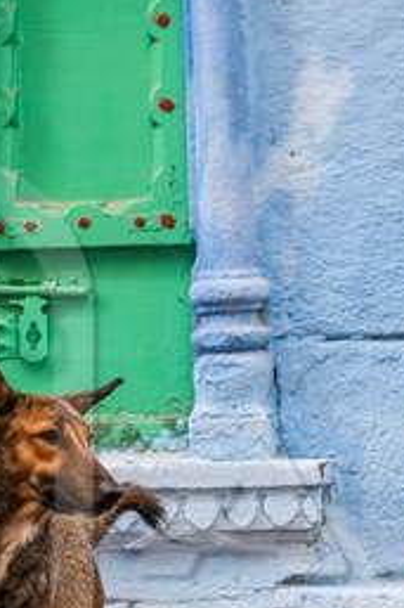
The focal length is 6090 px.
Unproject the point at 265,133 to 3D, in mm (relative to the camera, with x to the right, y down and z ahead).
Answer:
(138, -369, 13225)

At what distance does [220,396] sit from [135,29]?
0.91 m

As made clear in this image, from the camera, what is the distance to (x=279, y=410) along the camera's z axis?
13.2 meters

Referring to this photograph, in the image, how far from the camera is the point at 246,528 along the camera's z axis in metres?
12.9

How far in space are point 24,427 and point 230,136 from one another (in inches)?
96.2

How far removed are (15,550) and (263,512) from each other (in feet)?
6.67

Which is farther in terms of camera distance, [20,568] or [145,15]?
[145,15]

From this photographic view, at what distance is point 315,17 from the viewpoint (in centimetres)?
1317

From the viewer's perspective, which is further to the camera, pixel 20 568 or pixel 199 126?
pixel 199 126

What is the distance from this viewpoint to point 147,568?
42.9ft

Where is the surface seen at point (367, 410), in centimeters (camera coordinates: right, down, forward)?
(36, 23, 1308)

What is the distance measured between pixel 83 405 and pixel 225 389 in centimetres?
175

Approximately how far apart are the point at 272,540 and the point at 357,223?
718 mm

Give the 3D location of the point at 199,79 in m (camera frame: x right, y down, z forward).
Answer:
(-0.01, -0.48, 13.16)

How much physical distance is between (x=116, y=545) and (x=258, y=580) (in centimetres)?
33

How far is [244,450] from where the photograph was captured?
13.0m

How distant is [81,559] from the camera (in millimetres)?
11718

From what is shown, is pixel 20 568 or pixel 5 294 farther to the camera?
pixel 5 294

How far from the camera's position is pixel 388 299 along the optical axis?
13.1m

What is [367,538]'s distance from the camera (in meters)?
13.0

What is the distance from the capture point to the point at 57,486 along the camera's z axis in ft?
35.2
